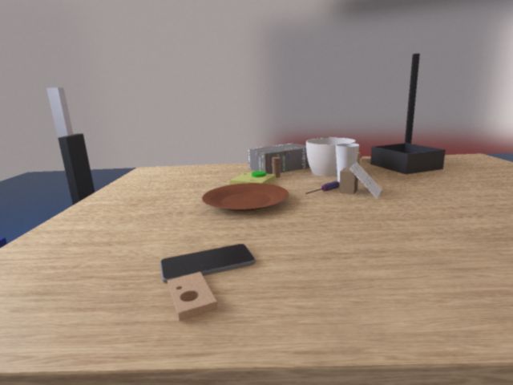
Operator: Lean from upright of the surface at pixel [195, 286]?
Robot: Approximately 89°
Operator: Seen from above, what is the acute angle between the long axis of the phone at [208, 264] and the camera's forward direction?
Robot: Approximately 71°
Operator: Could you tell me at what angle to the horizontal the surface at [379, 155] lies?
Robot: Approximately 90°
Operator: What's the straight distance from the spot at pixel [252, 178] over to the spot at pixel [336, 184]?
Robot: Approximately 25.9 cm
